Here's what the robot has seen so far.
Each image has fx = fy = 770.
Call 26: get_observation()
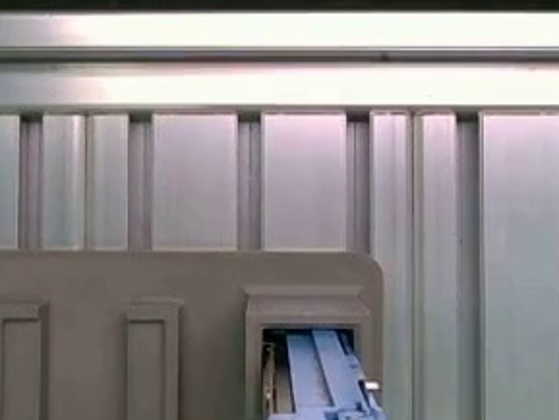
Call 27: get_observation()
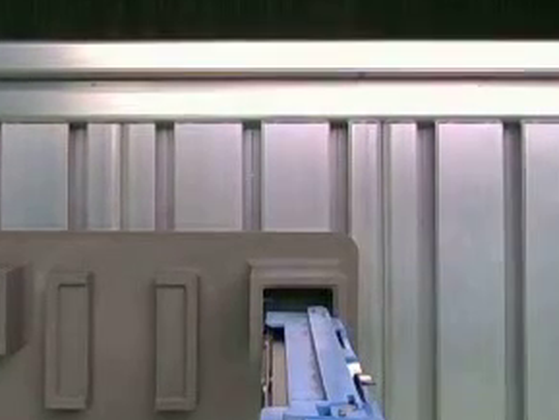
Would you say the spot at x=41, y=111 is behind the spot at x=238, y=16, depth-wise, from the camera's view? no
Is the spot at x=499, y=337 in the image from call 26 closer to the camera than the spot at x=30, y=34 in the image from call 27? yes
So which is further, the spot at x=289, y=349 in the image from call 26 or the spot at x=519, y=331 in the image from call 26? spot at x=519, y=331 in the image from call 26
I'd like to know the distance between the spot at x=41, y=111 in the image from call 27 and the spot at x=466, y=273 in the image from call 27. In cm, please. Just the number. 20.8
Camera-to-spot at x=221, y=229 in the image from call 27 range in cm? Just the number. 34.9
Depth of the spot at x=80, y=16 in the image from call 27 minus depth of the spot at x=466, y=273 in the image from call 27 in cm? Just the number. 76.4
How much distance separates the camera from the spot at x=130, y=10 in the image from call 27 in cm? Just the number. 111.8
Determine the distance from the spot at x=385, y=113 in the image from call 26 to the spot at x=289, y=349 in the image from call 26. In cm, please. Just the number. 10.1
